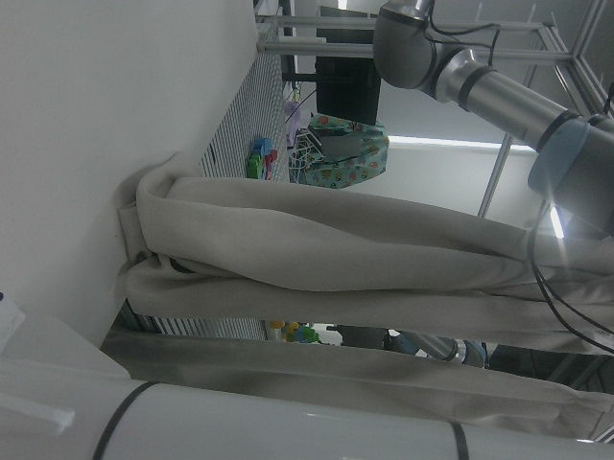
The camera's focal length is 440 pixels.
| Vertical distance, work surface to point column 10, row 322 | 1.6 cm |
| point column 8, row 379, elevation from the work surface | 11.3 cm |
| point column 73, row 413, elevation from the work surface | 16.5 cm |
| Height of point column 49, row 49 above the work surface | 0.0 cm |
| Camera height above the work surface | 37.4 cm |
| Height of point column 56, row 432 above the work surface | 16.0 cm |
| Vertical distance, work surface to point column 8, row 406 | 12.5 cm |
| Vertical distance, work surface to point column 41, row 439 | 15.1 cm |
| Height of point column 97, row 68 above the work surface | 0.0 cm |
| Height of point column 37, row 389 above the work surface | 13.4 cm |
